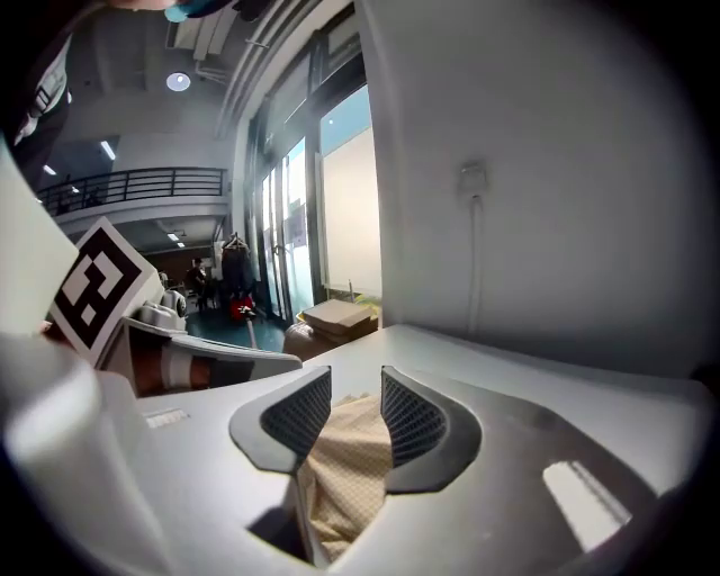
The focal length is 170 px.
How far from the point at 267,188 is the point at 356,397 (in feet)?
8.946

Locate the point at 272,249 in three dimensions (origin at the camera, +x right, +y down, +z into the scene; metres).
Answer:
(-1.139, -0.479, 2.052)

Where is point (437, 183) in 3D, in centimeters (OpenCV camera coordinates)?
(26.7, -35.2, 50.5)

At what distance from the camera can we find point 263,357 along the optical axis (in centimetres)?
9.9

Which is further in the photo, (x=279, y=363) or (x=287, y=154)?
(x=287, y=154)

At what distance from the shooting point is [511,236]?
38.9cm

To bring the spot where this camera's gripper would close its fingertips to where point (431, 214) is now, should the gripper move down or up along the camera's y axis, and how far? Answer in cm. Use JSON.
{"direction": "up", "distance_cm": 30.5}

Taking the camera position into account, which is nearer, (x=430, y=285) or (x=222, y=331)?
(x=430, y=285)

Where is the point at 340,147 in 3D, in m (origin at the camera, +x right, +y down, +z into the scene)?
(-0.155, -1.098, 1.127)

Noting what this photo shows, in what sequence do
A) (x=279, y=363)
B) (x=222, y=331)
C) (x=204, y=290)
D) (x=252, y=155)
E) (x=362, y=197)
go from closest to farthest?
1. (x=279, y=363)
2. (x=362, y=197)
3. (x=222, y=331)
4. (x=252, y=155)
5. (x=204, y=290)

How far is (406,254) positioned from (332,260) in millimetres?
883

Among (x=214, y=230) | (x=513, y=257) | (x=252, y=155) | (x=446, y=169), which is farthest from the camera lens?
(x=214, y=230)

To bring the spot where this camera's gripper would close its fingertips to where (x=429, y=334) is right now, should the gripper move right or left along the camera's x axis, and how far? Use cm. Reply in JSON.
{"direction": "right", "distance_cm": 24.9}

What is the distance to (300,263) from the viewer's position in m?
1.723

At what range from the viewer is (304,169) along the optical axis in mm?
1386

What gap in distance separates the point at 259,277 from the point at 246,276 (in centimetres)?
21.2

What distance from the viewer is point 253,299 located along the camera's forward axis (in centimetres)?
275.2

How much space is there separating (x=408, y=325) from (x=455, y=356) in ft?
0.804

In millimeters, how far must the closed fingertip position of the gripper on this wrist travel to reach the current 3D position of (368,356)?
384

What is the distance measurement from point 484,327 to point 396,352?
12.19 inches

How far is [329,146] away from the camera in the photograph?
120.8cm

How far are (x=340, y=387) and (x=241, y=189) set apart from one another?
13.012ft

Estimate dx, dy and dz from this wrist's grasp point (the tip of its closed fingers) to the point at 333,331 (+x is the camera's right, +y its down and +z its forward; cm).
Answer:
(-8.8, 11.3, 49.4)

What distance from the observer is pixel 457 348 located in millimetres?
450

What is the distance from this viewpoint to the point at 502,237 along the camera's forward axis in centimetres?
40.8

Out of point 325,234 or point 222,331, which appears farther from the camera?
point 222,331

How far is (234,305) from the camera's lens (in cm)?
252.6
